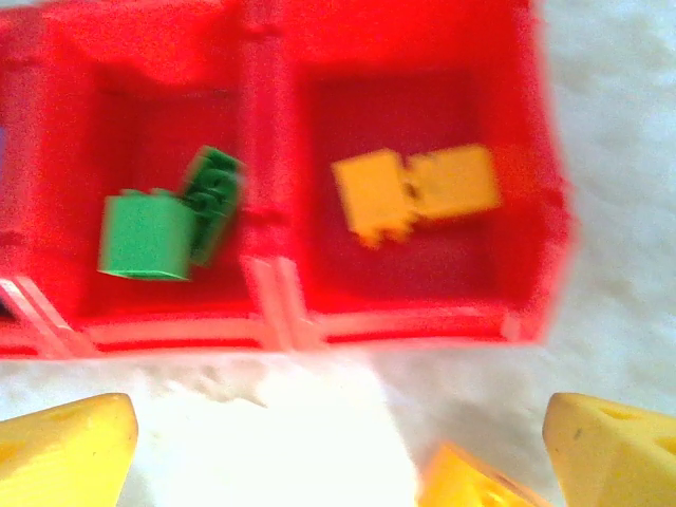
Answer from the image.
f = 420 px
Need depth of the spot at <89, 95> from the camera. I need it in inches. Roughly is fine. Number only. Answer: 9
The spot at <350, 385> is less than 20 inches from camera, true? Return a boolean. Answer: true
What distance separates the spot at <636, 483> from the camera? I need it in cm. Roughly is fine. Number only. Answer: 7
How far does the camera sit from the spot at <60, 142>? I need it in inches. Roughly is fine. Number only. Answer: 8
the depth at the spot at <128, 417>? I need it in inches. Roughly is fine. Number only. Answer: 4
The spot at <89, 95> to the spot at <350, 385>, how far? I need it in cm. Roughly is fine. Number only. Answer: 22
